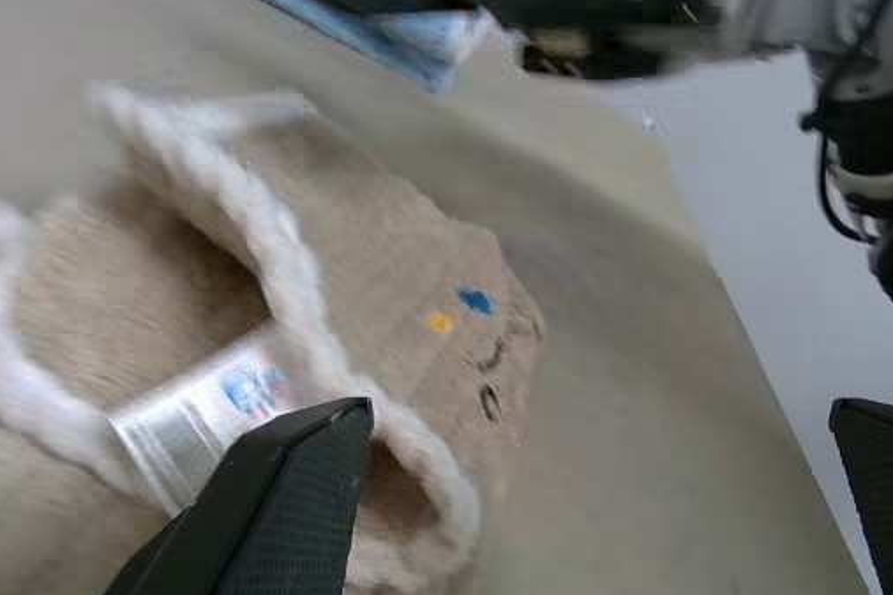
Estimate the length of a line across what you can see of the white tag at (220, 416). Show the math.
Actual size: about 3.2 cm
Edge pixels: (139, 466), (287, 376)
Apparent size = sqrt((287 - 139)^2 + (466 - 376)^2) = 173 px
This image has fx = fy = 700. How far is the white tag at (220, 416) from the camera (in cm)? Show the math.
Depth = focal length * actual size / apparent size = 700 * 3.2 / 173 = 12.9 cm
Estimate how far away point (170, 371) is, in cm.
15.0
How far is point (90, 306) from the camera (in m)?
0.15
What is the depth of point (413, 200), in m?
0.25
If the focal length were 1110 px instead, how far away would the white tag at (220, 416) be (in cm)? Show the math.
Depth = focal length * actual size / apparent size = 1110 * 3.2 / 173 = 20.5 cm
